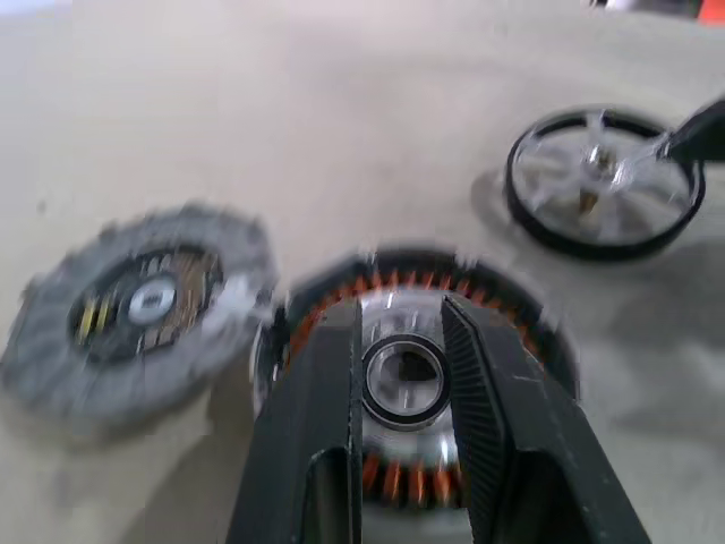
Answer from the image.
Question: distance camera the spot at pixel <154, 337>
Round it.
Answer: Approx. 14cm.

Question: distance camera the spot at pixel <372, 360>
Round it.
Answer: Approx. 13cm.

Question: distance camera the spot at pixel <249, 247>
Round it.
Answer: Approx. 17cm.

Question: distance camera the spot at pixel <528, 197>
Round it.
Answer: Approx. 20cm.

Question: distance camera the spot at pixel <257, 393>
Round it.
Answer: Approx. 12cm.

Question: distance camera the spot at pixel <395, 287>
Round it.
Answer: Approx. 15cm.

